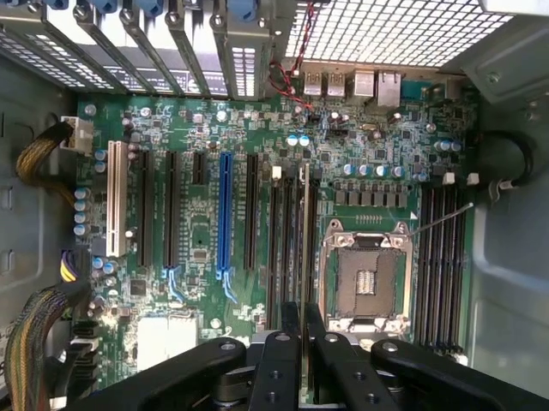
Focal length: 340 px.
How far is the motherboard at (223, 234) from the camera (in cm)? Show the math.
True size ≈ 31.9 cm
Edge pixels: (76, 241), (470, 224)
Size in the image = √((470 − 76)² + (241 − 224)²) = 394 px
Distance from the camera = focal length × true size / size in the image = 340 × 31.9 / 394 = 27.5 cm
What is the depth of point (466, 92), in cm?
27.7
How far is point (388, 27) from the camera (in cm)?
18.1
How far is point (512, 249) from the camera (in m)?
0.24
